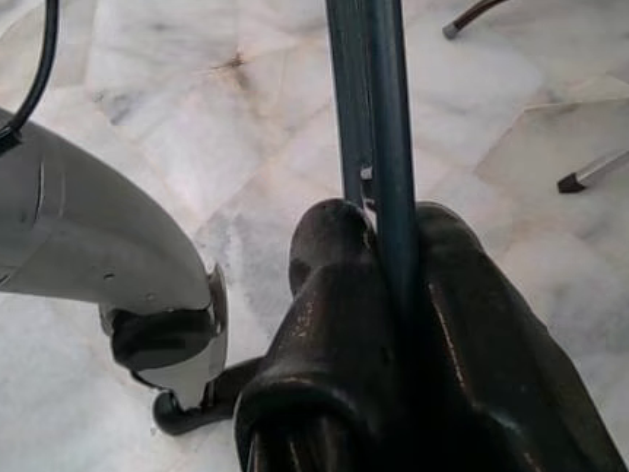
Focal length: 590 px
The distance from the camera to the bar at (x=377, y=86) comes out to 7.2 cm.
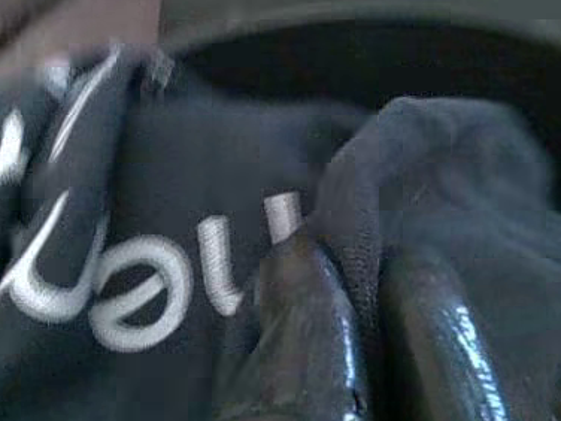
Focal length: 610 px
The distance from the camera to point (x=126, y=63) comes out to 14.5 cm.
